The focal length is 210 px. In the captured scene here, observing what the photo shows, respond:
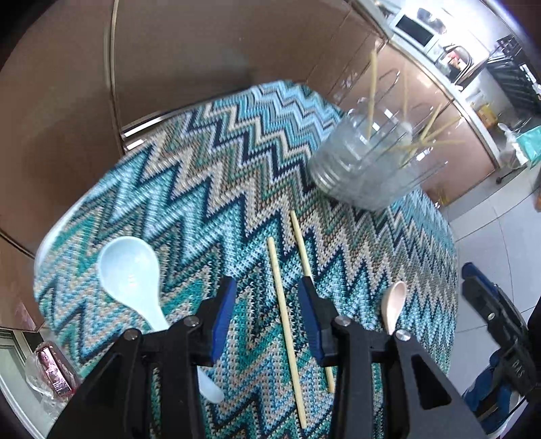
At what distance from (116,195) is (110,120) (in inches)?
5.67

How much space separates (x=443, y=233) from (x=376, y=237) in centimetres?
30.0

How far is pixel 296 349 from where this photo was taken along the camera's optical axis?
161 millimetres

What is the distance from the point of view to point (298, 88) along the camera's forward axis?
37.1 cm

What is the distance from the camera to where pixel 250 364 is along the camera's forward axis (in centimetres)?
14.3

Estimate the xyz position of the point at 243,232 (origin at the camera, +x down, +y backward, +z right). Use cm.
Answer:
(0.5, -19.3, -2.2)

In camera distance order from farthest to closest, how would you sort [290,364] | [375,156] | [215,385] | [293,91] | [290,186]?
[293,91] > [290,186] > [375,156] > [290,364] > [215,385]

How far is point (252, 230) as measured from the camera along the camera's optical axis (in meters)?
0.197

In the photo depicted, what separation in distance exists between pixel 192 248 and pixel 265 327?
0.092 m

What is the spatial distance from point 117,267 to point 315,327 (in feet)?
0.459

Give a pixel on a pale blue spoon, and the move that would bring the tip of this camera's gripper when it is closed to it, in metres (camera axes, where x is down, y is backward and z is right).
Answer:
(130, 277), offset (0.003, 0.001, -0.103)

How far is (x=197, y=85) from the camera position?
0.281m

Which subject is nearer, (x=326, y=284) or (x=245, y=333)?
(x=245, y=333)

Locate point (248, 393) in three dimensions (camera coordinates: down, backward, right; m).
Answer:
(0.137, -0.131, -0.015)

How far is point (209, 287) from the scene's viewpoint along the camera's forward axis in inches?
6.31

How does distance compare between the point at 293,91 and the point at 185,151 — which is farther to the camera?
the point at 293,91

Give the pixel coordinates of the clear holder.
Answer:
(358, 176)

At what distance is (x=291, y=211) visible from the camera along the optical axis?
22.1cm

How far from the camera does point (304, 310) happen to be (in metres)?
0.101

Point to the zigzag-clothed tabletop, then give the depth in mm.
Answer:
[210, 189], 200 mm
